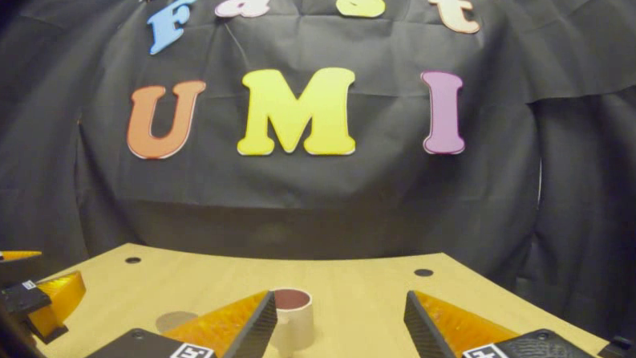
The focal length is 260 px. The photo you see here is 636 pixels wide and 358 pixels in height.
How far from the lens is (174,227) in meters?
0.71

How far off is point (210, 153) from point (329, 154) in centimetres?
35.3

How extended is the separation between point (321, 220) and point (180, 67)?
2.535 ft

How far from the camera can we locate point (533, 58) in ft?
1.98

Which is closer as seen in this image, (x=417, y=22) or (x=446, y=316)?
(x=446, y=316)

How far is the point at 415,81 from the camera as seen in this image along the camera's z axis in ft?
2.35

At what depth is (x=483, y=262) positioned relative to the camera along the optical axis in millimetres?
692

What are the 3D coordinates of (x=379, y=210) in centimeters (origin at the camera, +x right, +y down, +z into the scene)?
(17.6, 10.3, 71.7)

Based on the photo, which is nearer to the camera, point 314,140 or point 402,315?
point 402,315

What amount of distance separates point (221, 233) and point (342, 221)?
1.184 feet

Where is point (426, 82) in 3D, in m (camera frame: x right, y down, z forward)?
(0.331, -0.347, 0.704)

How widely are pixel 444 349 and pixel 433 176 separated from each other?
0.71 m

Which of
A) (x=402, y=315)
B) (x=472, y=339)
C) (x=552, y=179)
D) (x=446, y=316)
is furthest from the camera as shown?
(x=552, y=179)

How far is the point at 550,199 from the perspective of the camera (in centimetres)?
60.6

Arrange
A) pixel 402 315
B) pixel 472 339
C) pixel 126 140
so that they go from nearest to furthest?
pixel 472 339, pixel 402 315, pixel 126 140

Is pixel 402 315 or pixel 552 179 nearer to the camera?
pixel 402 315

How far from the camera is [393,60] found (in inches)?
28.71

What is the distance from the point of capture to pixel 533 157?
0.67 meters

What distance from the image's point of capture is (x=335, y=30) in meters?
0.74

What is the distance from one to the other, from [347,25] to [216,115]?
1.821 feet

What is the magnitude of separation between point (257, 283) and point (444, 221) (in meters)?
0.57

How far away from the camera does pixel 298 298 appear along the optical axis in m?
0.36

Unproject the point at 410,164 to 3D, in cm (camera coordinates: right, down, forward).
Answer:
(26.3, -4.9, 70.3)
